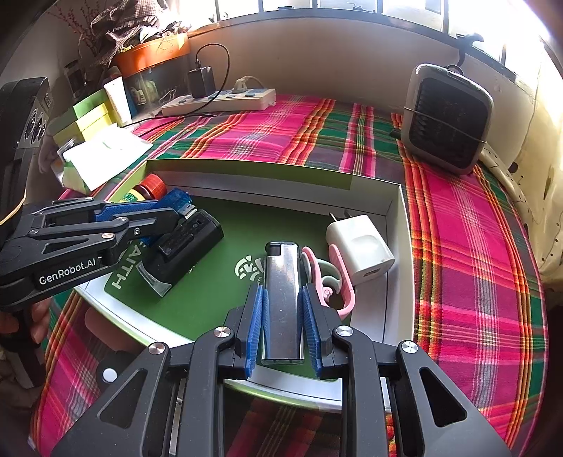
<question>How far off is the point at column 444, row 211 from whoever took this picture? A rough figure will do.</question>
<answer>17 centimetres</answer>
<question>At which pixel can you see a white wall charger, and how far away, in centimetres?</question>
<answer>column 359, row 250, 13 centimetres</answer>
